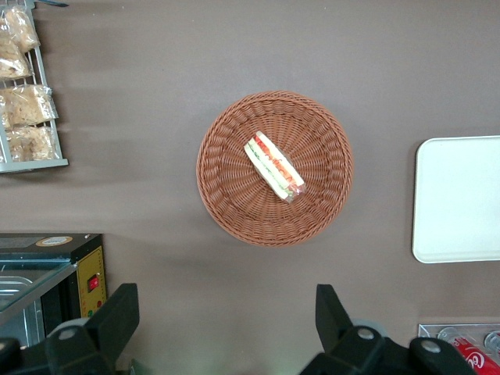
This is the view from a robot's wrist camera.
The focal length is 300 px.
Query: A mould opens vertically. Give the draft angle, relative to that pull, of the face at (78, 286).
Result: 5°
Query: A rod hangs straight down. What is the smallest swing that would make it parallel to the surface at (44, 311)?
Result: 83°
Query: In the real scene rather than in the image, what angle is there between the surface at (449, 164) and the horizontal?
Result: 1°
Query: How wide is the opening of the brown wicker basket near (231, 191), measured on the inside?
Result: 28 centimetres
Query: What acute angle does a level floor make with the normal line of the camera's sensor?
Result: 82°
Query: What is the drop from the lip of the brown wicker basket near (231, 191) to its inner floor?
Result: 5 centimetres
